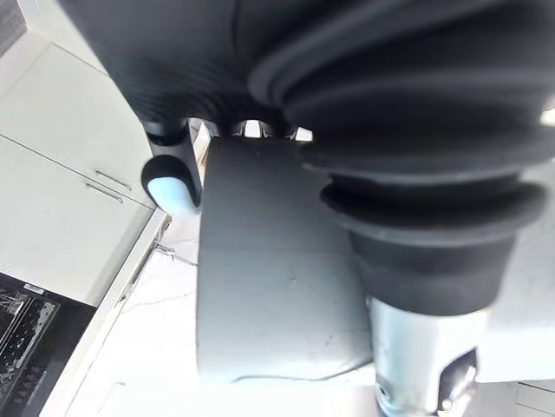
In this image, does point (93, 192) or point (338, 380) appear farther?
point (93, 192)

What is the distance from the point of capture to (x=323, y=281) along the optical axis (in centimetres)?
7.6

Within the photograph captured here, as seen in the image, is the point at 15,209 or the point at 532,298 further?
the point at 15,209

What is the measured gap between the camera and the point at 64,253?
2.987 ft

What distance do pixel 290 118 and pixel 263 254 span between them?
0.122 feet

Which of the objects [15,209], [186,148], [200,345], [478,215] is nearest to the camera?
[478,215]

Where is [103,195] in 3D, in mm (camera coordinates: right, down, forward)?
(-659, -83, 967)

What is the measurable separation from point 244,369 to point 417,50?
0.083m

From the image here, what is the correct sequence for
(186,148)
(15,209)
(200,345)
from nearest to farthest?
(200,345) < (186,148) < (15,209)

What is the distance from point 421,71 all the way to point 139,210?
1090mm

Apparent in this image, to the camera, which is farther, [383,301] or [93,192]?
[93,192]

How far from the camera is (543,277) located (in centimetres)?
7.4

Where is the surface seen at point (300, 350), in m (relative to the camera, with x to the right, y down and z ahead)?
(0.005, 0.038, 0.075)

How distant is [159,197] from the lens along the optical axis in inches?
4.58

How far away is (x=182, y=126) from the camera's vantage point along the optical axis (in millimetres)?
101

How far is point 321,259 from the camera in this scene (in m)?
0.076

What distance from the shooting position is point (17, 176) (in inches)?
34.91

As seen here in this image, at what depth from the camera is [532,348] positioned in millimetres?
81

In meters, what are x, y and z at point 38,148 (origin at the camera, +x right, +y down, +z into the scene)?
(-0.853, -0.239, 0.915)

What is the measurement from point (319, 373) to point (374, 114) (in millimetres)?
69

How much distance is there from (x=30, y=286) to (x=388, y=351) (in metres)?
1.193

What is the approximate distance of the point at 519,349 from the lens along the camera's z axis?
0.267 ft

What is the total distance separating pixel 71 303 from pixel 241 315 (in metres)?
1.128
